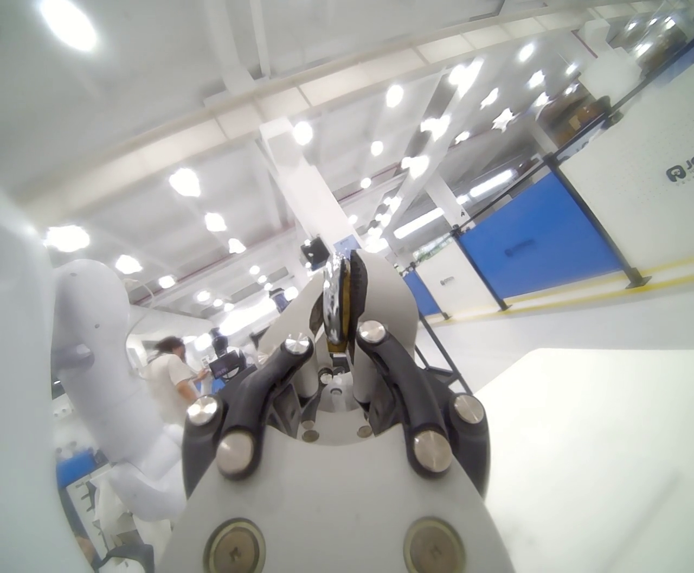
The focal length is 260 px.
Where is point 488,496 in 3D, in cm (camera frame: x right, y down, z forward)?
(21.1, 30.9, 34.8)

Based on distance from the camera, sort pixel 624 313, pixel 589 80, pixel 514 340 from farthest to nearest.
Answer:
pixel 589 80 > pixel 514 340 > pixel 624 313

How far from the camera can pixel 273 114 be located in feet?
8.64

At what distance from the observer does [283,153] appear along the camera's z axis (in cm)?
267.4

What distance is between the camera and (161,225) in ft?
11.65

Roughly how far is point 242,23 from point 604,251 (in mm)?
3651

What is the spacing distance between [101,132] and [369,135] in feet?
10.86

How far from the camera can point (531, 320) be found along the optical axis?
8.193ft

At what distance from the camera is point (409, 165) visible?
16.745 feet

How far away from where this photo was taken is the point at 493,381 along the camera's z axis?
24.73 inches

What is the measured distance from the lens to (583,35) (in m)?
3.80

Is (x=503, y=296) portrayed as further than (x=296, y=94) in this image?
Yes

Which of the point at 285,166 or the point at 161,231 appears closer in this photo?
the point at 285,166

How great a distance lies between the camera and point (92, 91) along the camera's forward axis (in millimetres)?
2017

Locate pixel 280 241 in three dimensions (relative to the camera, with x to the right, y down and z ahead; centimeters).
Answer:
(-123.7, -74.1, 532.9)

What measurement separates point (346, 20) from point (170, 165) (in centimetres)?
239.7

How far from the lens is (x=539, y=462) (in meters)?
0.35

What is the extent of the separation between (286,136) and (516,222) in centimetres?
243.9

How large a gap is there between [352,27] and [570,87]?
4.67 meters

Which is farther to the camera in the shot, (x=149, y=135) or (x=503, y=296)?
(x=503, y=296)

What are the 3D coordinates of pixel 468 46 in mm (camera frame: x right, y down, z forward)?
(1656, -2968, 3135)

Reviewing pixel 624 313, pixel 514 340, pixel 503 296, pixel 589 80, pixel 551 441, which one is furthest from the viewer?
pixel 589 80

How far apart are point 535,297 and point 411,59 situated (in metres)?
3.13
